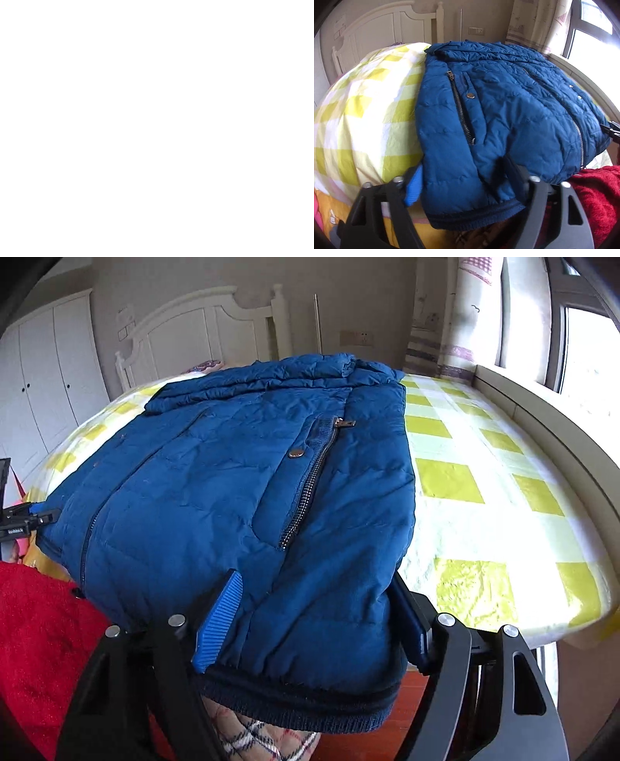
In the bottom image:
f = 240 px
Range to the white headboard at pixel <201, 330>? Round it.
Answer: approximately 41 in
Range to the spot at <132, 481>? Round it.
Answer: approximately 7 in
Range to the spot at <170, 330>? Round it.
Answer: approximately 40 in
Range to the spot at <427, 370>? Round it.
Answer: approximately 30 in
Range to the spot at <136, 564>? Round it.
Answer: approximately 5 in
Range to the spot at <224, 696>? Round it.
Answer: approximately 3 in
